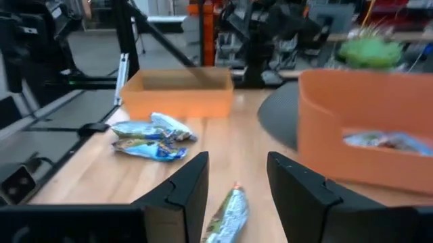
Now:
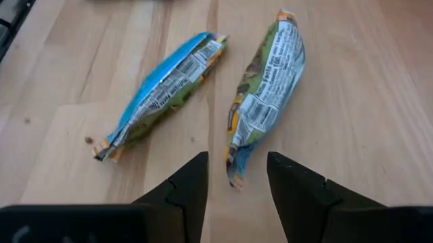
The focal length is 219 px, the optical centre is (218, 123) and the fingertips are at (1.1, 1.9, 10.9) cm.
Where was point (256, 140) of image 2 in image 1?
out of view
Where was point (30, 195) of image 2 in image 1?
out of view
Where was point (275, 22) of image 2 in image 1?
[232, 189]
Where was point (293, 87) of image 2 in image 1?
[240, 230]
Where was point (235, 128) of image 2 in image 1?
out of view
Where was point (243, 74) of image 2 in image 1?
[210, 219]
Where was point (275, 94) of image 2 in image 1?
[228, 234]
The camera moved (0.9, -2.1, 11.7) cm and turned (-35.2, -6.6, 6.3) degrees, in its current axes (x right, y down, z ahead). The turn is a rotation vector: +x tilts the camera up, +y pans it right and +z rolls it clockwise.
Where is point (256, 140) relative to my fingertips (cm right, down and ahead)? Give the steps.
Match in image 1: out of view, so can't triangulate
Depth by eye ~ 12.8 cm
Right of the camera = (x - centre x) * depth / focal length = (256 - 218) * 12.8 / 219 = 2.2 cm
Down from the camera = (y - centre y) * depth / focal length = (140 - 123) * 12.8 / 219 = 1.0 cm
Offset = (right, down, depth) - fingertips = (2.2, 1.0, 12.8) - (1.1, 1.9, 10.9) = (1.1, -0.9, 1.9) cm
Between the fingers? no
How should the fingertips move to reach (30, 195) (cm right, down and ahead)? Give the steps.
Match in image 1: out of view, so can't triangulate
Depth by eye ~ 15.5 cm
Right of the camera ~ -13.5 cm
Down from the camera ~ 5.2 cm
Offset = (right, down, depth) - fingertips = (-13.5, 5.2, 15.5) - (1.1, 1.9, 10.9) = (-14.6, 3.3, 4.6) cm
Between the fingers? no
